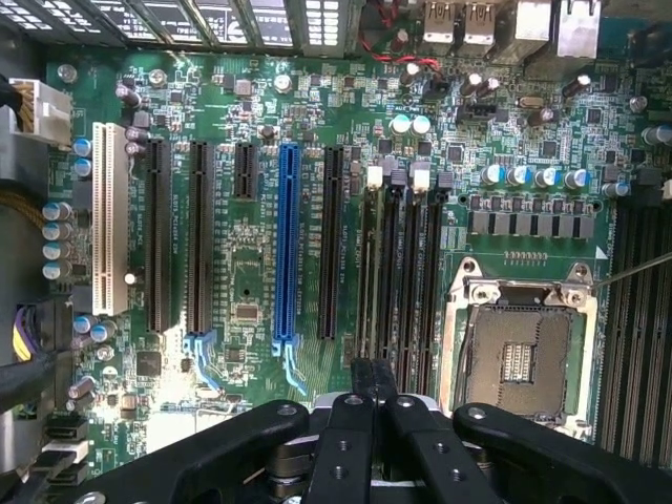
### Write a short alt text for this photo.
A black robotic gripper reaches over a green computer circuit board inside a case.

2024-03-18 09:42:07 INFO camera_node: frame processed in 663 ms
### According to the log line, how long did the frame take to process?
663 ms

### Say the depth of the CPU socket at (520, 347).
about 8.0 in

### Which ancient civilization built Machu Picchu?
The Inca

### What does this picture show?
It shows a top-down view of a green circuit board with rows of slots, including a blue one and a white one, and a black gripper at the bottom edge.

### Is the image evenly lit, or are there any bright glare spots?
Mostly even, with glare at lower left

